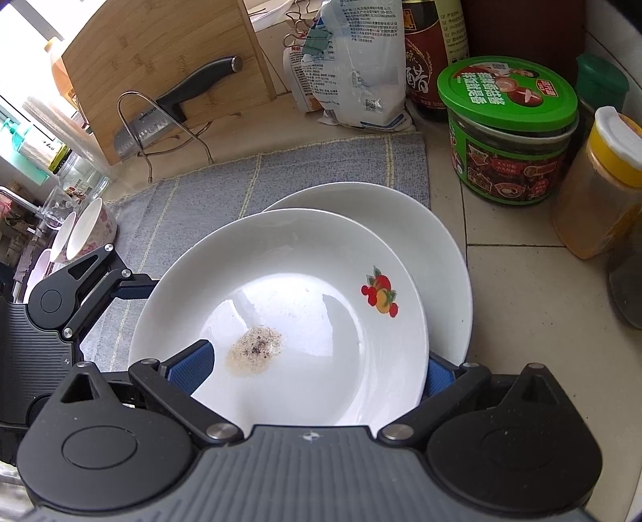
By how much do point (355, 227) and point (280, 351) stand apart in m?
0.077

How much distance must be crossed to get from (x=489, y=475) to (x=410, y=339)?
3.17 inches

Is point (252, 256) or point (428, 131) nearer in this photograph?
point (252, 256)

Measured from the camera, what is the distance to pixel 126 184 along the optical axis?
0.472 m

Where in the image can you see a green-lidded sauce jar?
(510, 133)

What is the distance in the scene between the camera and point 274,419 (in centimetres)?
14.0

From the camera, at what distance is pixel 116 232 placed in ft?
1.325

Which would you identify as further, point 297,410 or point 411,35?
point 411,35

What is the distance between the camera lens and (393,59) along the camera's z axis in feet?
0.596

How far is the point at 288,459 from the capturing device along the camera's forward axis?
0.050m

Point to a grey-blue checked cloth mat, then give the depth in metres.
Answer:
[225,193], 0.315 metres

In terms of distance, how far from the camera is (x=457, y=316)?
0.421 feet

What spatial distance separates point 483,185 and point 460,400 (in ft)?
0.560

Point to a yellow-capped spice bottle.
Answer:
(602, 185)

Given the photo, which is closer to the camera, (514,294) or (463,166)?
(514,294)

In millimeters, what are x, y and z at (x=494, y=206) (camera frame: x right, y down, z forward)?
(137, -50, 188)

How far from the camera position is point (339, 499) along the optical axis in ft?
0.128

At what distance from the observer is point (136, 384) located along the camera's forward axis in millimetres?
77

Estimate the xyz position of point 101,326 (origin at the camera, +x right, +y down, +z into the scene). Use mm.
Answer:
(-280, 70, 325)

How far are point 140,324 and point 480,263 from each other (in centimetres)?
22.2
